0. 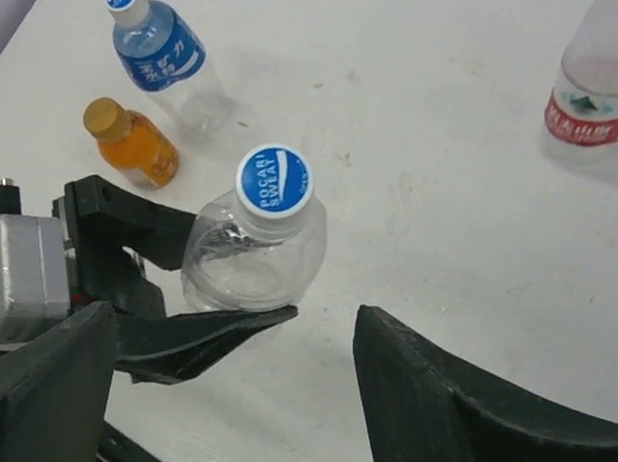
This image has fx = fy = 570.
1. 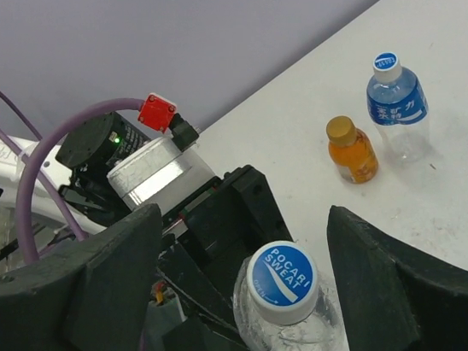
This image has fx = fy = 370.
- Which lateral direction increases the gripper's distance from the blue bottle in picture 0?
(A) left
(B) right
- B
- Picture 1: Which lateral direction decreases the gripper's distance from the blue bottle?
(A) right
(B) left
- A
